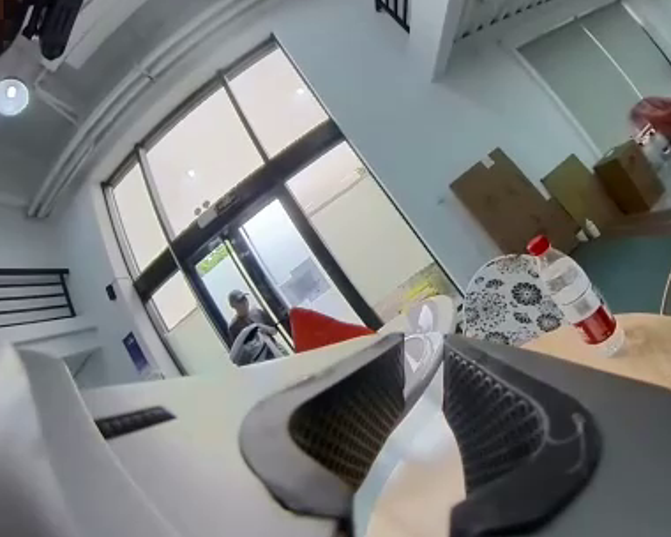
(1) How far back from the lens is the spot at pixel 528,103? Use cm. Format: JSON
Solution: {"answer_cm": 200.3}
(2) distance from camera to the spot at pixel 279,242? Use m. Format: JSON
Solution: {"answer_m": 3.139}
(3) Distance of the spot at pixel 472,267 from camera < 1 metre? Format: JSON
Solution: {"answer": false}
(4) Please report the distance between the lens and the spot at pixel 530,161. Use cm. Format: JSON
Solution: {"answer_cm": 208.1}
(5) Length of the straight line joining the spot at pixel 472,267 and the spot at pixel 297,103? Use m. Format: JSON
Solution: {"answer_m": 2.757}
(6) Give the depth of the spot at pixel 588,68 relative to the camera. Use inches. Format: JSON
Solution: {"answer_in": 67.3}
